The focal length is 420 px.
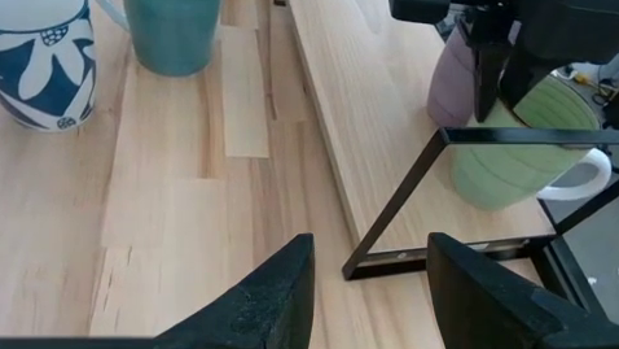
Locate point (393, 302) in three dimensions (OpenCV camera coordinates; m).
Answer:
(0.070, 0.107, 0.345)

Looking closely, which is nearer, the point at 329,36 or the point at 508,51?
the point at 508,51

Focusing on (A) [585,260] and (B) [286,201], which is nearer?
(B) [286,201]

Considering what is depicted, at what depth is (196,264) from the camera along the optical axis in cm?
32.8

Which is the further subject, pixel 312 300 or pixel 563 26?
pixel 563 26

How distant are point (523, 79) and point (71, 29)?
0.317 meters

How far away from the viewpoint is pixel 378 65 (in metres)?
0.464

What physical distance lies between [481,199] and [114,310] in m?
0.301

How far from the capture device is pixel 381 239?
327 millimetres

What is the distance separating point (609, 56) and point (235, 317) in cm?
24.0

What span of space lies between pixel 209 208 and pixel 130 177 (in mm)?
70

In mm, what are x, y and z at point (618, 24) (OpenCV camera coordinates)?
(153, -74, 195)

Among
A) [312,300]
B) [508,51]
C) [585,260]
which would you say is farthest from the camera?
[585,260]

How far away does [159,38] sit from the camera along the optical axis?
0.403 m

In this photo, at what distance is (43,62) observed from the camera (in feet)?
1.005

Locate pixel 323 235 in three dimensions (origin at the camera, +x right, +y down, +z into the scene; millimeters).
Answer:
(13, 53, 368)

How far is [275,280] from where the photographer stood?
7.7 centimetres

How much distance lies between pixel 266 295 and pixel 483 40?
9.99 inches

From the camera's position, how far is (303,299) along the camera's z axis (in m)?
0.084

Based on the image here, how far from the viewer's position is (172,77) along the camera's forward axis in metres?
0.442

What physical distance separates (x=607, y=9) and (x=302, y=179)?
271 mm

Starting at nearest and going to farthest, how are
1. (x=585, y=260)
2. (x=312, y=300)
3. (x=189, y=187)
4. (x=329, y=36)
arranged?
(x=312, y=300), (x=189, y=187), (x=329, y=36), (x=585, y=260)

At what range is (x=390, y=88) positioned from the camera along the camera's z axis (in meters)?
0.443
